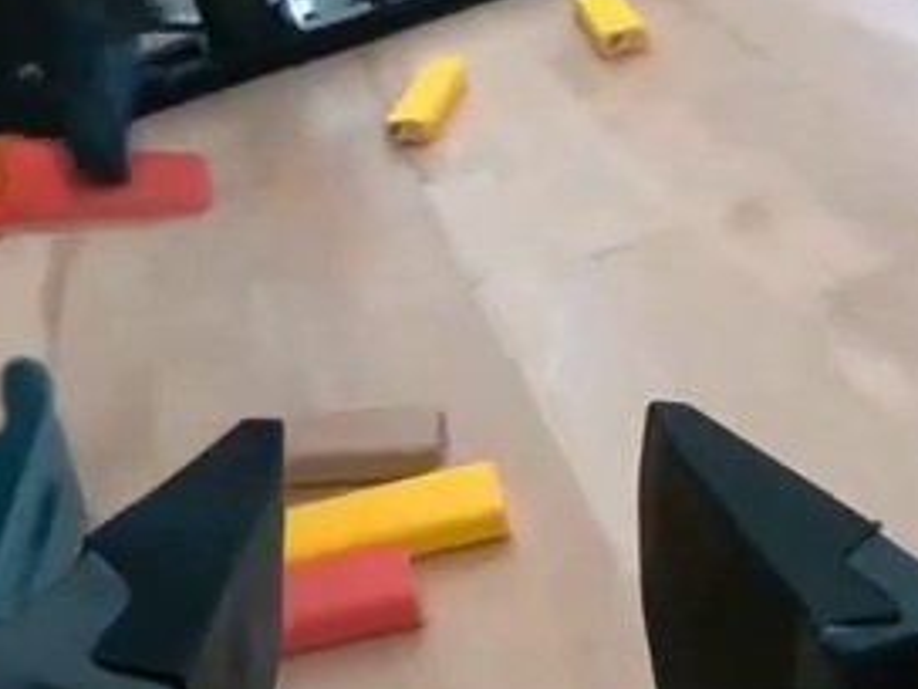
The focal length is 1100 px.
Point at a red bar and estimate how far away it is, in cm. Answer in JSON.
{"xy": [59, 184], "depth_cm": 21.7}
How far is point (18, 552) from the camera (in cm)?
28.5
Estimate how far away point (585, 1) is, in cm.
62.9
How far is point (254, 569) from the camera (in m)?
0.081
